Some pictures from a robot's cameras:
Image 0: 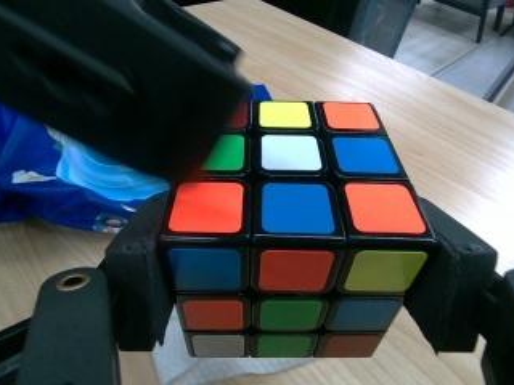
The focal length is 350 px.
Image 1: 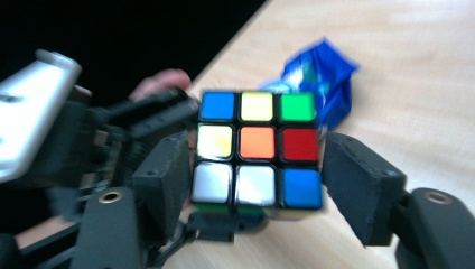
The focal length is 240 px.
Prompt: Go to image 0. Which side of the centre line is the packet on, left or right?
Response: left

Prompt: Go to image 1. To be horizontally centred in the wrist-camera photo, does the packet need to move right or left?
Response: left

